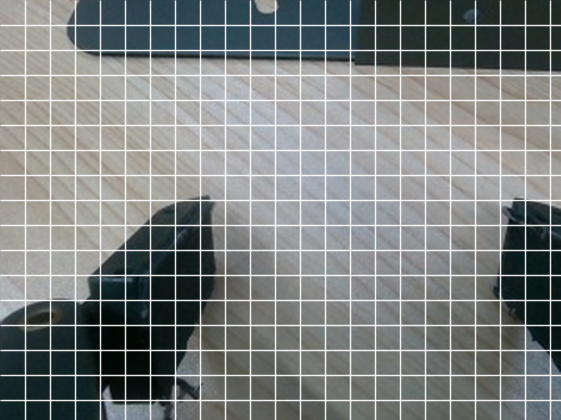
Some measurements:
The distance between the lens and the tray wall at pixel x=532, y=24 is 4.6 inches.
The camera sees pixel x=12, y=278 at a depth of 4.4 inches.
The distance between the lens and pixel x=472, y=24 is 4.7 inches.
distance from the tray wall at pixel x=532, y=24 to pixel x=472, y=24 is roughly 0.7 inches
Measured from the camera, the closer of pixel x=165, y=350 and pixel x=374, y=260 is pixel x=165, y=350.
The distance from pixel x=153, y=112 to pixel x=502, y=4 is 4.3 inches.
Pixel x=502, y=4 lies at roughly 4.5 inches from the camera.
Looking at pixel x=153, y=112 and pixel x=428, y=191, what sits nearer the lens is pixel x=428, y=191.
